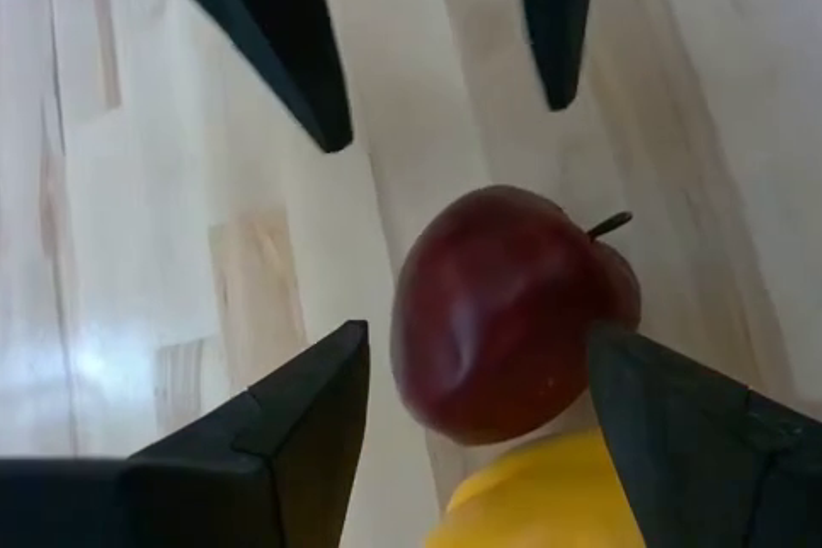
Left or right of the gripper: the apple at pixel (514, 278)?
=> right
In this picture, how far from the camera is the apple at pixel (514, 278) (centimeters)?
=> about 13.8 centimeters
